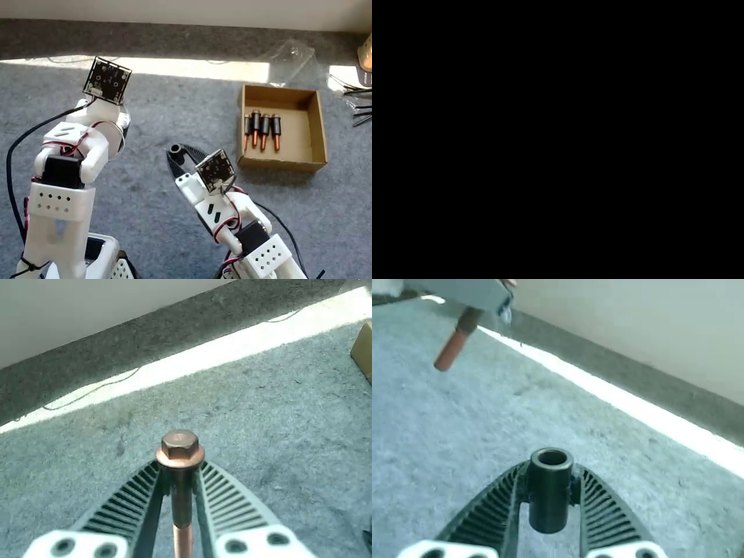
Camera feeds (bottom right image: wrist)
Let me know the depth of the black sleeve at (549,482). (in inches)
It's about 4.3 inches away.
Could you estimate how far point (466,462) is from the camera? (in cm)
Depth: 27.1 centimetres.
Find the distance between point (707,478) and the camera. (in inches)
Close to 11.3 inches.
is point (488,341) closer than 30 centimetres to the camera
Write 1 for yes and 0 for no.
0
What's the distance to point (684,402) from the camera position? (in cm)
I'd say 39.4 centimetres.
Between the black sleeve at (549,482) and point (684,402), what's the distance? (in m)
Somewhere around 0.343 metres.
